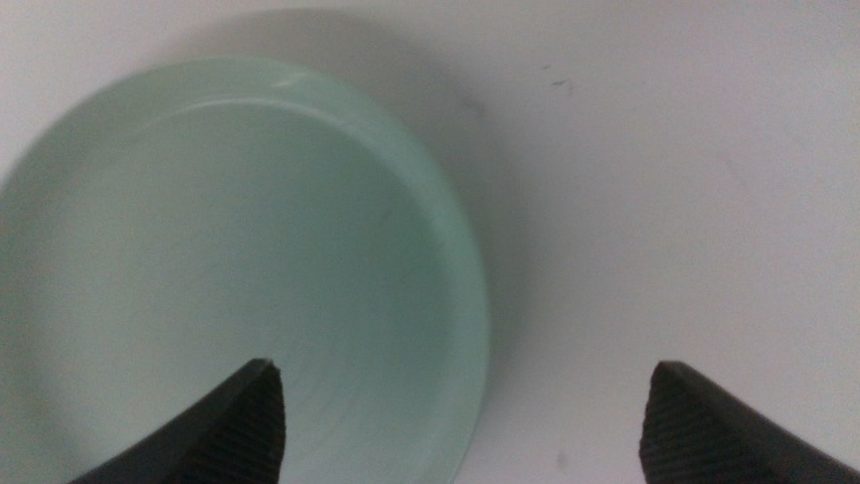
Does reaching the mint green bowl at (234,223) mean moving the hand left or right?
Left.
I need the approach-axis distance from the fingertips to the mint green bowl. No need to be exact. Don't use digits.
Four inches.
